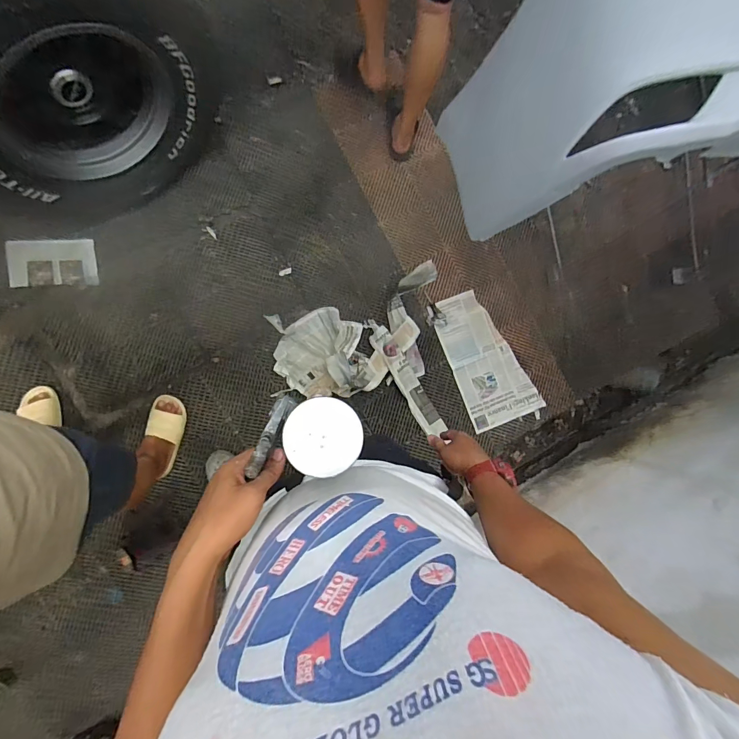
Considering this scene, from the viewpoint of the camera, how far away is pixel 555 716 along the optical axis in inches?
6.92

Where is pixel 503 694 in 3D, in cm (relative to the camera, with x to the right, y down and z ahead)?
(6.5, 15.7, 18.6)

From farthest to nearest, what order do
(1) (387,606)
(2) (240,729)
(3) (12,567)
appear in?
(3) (12,567) → (1) (387,606) → (2) (240,729)

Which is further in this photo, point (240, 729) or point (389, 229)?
point (389, 229)

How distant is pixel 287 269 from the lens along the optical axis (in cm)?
146.7

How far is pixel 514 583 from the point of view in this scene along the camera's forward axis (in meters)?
0.267

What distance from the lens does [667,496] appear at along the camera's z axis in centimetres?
100.4

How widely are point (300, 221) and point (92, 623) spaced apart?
63.25 inches

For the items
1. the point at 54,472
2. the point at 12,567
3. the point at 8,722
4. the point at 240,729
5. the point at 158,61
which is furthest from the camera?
the point at 8,722

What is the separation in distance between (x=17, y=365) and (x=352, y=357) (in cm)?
116.2

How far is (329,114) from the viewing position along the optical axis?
1.522 metres

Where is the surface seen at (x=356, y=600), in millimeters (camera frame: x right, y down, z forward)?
(-9, 157, 262)

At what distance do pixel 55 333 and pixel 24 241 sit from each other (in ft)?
1.024

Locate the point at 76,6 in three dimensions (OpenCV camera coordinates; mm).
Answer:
(-676, -839, 892)

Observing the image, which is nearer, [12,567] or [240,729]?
[240,729]

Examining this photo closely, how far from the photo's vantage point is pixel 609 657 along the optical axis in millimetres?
209

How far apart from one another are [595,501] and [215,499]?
114.7 cm

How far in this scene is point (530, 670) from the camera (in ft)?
0.640

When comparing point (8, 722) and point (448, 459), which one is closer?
point (448, 459)

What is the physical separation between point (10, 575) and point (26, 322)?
1.208 meters

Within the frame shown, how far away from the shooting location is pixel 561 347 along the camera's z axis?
1.698 metres

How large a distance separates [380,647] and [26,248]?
1685mm

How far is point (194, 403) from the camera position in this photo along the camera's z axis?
4.602 feet
